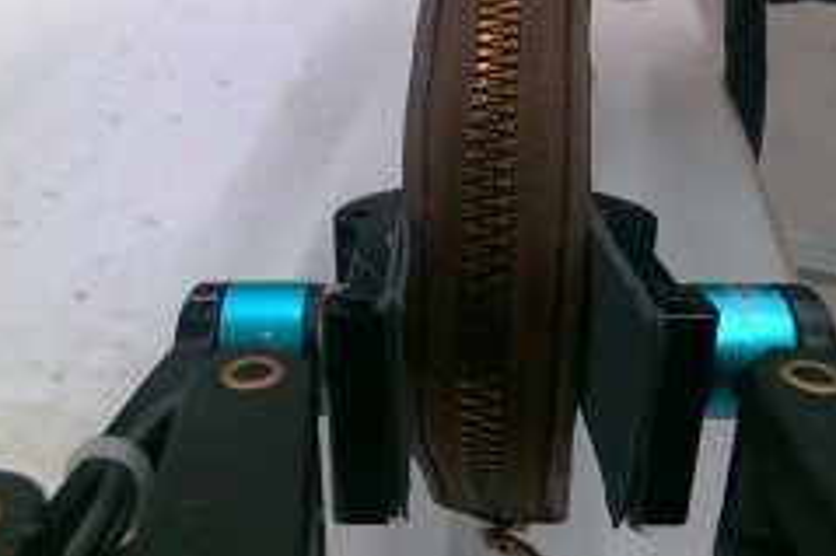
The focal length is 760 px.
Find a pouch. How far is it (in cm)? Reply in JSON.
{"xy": [494, 180], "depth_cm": 9.2}
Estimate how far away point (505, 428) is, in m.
0.10
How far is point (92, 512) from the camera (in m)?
0.06
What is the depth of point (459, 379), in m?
0.10
